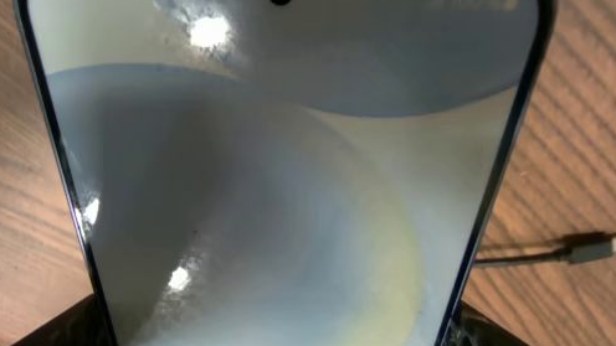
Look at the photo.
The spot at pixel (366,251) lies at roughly 3.0in from the camera.
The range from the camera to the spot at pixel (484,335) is 3.1in.
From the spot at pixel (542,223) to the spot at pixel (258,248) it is 7.4in.
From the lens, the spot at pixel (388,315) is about 3.3in away.
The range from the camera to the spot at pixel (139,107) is 2.4in.
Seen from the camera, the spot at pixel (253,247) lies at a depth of 2.9in.
